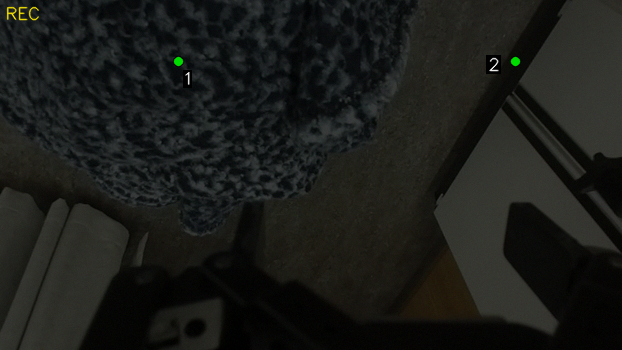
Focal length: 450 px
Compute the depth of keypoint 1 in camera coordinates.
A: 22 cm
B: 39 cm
A
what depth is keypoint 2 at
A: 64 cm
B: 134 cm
B
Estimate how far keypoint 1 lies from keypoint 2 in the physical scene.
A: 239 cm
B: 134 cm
B
